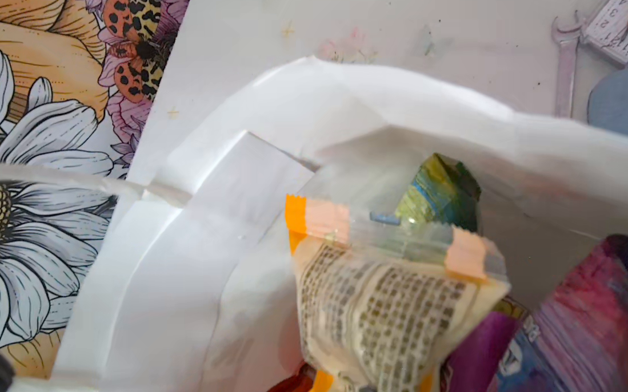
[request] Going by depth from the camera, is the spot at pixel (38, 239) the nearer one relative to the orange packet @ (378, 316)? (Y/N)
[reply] N
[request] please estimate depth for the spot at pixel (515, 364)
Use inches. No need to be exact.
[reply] 5
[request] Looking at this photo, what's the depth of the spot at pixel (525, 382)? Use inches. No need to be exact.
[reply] 4
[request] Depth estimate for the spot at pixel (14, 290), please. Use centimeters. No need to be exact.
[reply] 58
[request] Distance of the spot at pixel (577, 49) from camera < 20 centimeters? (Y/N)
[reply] N
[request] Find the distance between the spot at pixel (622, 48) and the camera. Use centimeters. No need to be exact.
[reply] 27
